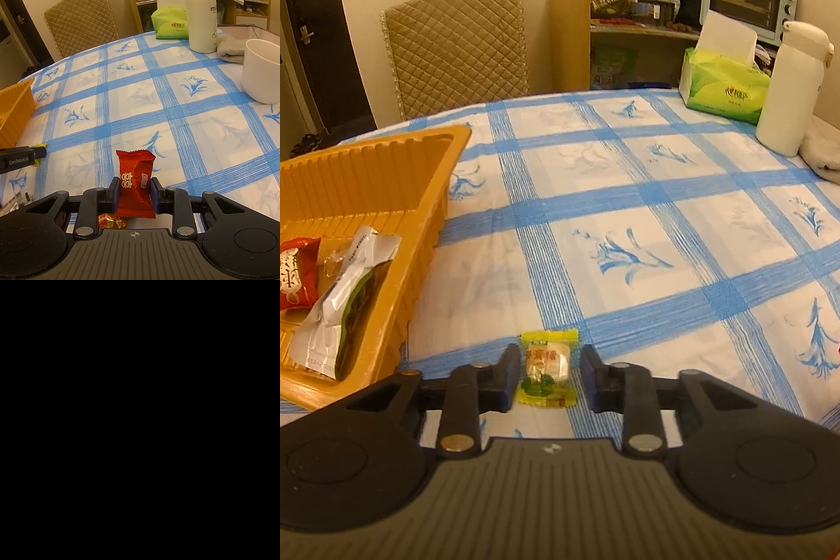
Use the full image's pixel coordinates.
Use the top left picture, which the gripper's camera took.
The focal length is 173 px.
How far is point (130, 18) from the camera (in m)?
1.03
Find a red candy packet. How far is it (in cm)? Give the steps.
Position in the image: (135, 172)
Opposite edges: (134, 217), (135, 150)
Apparent size = √((135 - 134)² + (217 - 150)²) = 67 px
True size ≈ 5.5 cm
Depth = focal length · true size / apparent size = 173 · 5.5 / 67 = 14.2 cm
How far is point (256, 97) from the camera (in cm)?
21.8
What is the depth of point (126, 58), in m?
0.39
